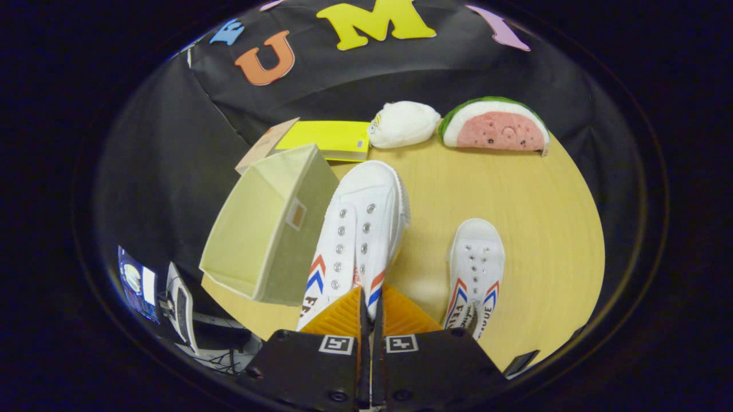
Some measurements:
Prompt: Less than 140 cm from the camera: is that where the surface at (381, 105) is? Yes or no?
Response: Yes.

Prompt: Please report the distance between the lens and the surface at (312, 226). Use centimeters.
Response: Around 27.2 cm.

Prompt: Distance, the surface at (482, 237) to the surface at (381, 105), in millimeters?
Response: Around 631 mm.

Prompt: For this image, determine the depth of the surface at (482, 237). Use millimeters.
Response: Around 232 mm.

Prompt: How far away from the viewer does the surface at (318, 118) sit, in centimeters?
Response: Around 67.4 cm.

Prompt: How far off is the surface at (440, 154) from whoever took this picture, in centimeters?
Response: Around 42.1 cm.

